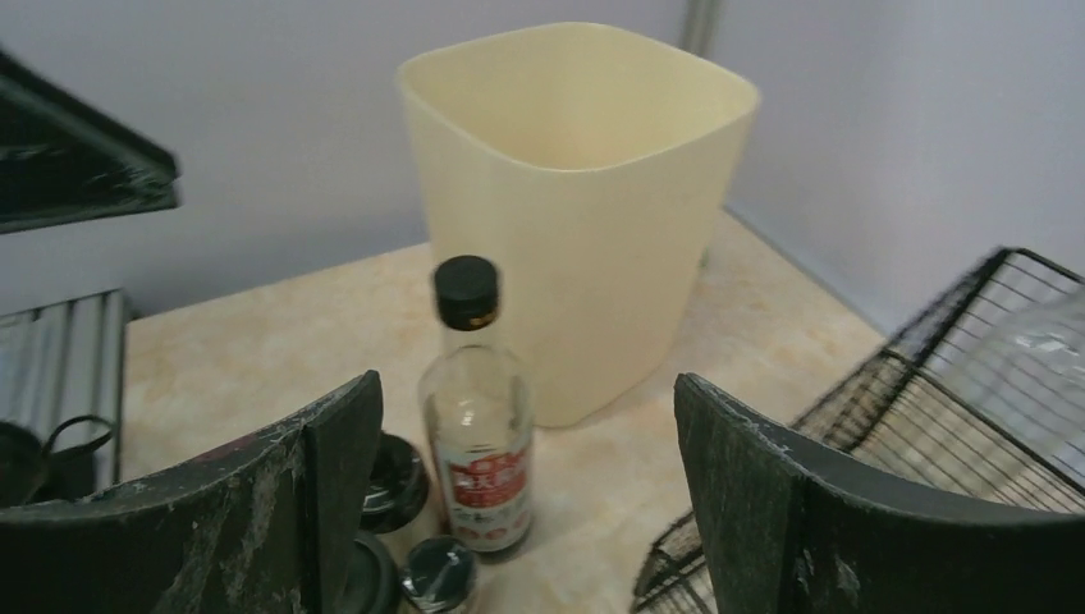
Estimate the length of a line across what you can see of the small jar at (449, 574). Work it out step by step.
True span ≈ 4.0 cm
Edge pixels: (401, 574), (476, 574)
Span in pixels = 476 − 401 = 75 px
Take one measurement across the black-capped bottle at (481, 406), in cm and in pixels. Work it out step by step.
True span ≈ 5.7 cm
Edge pixels: (425, 418), (528, 398)
Span in pixels = √((528 − 425)² + (418 − 398)²) = 105 px
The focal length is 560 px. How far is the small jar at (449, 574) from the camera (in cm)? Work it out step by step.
Distance = focal length × true span ÷ span in pixels = 560 × 4.0 ÷ 75 = 29.9 cm
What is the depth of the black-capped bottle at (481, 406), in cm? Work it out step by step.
Distance = focal length × true span ÷ span in pixels = 560 × 5.7 ÷ 105 = 30.4 cm
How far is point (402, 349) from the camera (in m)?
0.549
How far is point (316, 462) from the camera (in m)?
0.103
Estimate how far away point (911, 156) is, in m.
0.533
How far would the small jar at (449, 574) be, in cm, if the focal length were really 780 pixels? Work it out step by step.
Distance = focal length × true span ÷ span in pixels = 780 × 4.0 ÷ 75 = 41.6 cm
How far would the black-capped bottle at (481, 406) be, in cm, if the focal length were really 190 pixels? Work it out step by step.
Distance = focal length × true span ÷ span in pixels = 190 × 5.7 ÷ 105 = 10.3 cm
